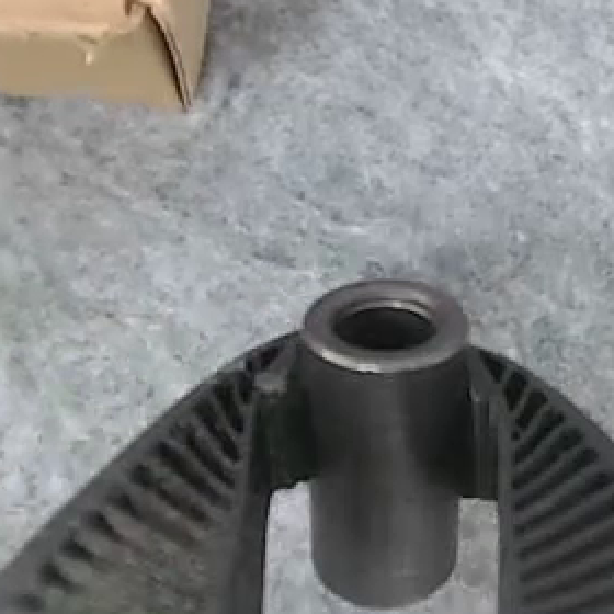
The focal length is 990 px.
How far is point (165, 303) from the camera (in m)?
0.151
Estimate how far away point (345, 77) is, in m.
0.164
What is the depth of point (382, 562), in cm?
12.1
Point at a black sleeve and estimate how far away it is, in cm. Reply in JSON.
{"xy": [380, 450], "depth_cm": 11.5}
